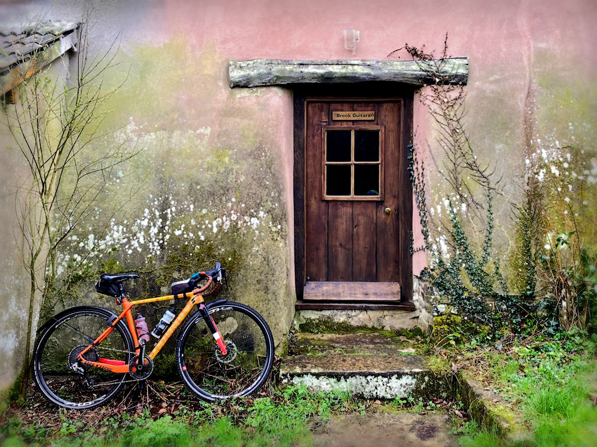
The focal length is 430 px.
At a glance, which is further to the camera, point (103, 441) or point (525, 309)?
point (525, 309)

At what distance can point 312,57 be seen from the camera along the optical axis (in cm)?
391

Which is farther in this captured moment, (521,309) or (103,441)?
(521,309)

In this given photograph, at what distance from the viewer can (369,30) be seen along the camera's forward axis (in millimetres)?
3916

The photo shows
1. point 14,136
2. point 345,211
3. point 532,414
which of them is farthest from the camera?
point 345,211

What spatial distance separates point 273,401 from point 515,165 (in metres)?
2.92

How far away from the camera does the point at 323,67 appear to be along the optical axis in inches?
151

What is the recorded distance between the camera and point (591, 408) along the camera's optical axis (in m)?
2.62

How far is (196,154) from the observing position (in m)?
3.83

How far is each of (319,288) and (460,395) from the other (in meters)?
1.58

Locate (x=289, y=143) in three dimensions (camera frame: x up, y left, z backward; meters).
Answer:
(0.75, 0.09, -4.06)

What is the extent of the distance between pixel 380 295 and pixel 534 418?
179cm

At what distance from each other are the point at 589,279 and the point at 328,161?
98.0 inches

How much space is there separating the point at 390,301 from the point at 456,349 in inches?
30.6

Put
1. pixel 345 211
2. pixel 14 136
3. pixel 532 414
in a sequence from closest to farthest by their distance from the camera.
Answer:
1. pixel 532 414
2. pixel 14 136
3. pixel 345 211

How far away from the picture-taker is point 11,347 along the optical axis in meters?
3.41

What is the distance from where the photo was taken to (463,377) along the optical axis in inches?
132

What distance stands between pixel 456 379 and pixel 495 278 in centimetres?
103

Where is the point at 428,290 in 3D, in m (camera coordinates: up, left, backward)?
(-0.62, -1.20, -4.01)

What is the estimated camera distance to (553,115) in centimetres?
388

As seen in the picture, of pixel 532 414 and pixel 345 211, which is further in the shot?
pixel 345 211

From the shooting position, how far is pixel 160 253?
3.81 meters

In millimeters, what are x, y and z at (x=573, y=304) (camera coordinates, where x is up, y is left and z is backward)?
(-691, -2336, -3689)
